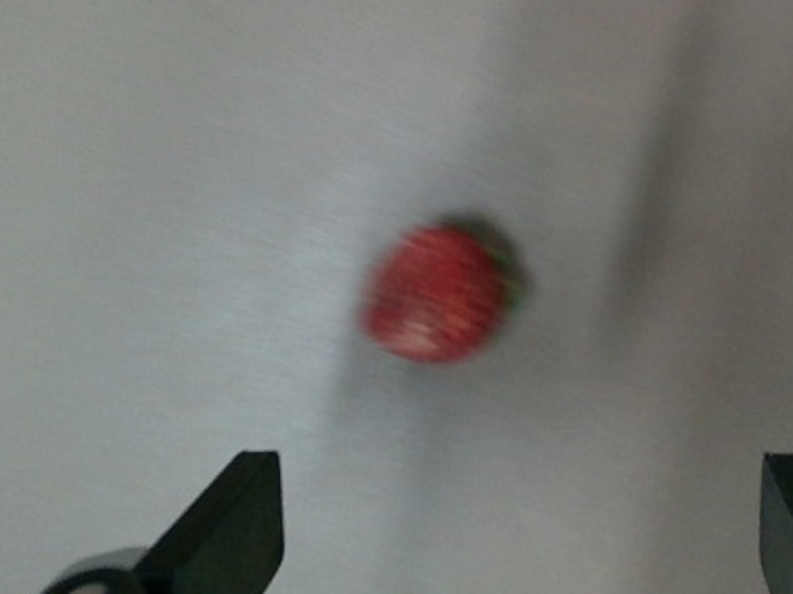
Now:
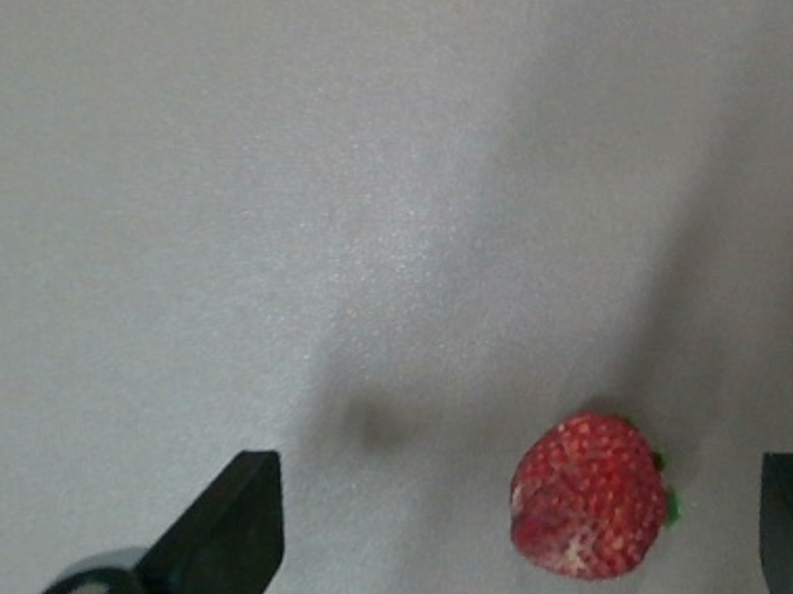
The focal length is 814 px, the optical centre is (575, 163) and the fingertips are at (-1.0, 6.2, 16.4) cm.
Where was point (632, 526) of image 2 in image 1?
[471, 309]
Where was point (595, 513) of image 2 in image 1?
[434, 300]
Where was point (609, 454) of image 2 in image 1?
[447, 257]
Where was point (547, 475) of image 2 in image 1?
[389, 276]
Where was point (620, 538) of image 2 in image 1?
[461, 320]
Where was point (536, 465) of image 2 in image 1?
[379, 270]
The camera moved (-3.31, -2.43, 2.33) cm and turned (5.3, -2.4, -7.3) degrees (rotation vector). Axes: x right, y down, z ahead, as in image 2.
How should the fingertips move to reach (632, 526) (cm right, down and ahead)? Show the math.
In image 1: (471, 309)
Lens distortion: small
With the camera's turn undone = (471, 309) rotated by (-5.3, 2.4, 7.3) degrees = (481, 375)
Disparity in x = 481 - 632 = -151 px
Pixels from centre = 481 - 575 = -94 px
Depth = (focal length * move right - pixels from centre * move ahead) / disparity = (814 * (-3.31) - (-94) * 2.33) / (-151) = (-2694.34 - (-219.02)) / (-151) = -2475.32 / (-151) = 16.4 cm
Right of the camera = (x - centre x) * depth / focal length = (632 - 575) * 16.4 / 814 = 1.1 cm
Down from the camera = (y - centre y) * depth / focal length = (526 - 163) * 16.4 / 814 = 7.3 cm
From the fingertips = (right, down, depth) - fingertips = (1.1, 7.3, 16.4) - (-1.0, 6.2, 16.4) = (2.1, 1.1, 0.0) cm
Between the fingers? maybe
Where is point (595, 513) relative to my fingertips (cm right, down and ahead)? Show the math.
In image 1: (434, 300)
Lens distortion: small
With the camera's turn undone = (434, 300) rotated by (-5.3, 2.4, 7.3) degrees = (445, 360)
Disparity in y = 360 - 513 = -153 px
Pixels from centre = 360 - 163 = 197 px
Depth = (focal length * move down - pixels from centre * move ahead) / disparity = (814 * (-2.43) - 197 * 2.33) / (-153) = (-1978.02 - 459.01) / (-153) = -2437.03 / (-153) = 15.9 cm
Right of the camera = (x - centre x) * depth / focal length = (595 - 575) * 15.9 / 814 = 0.4 cm
Down from the camera = (y - centre y) * depth / focal length = (513 - 163) * 15.9 / 814 = 6.8 cm
From the fingertips = (right, down, depth) - fingertips = (0.4, 6.8, 15.9) - (-1.0, 6.2, 16.4) = (1.4, 0.6, -0.5) cm
Between the fingers? yes
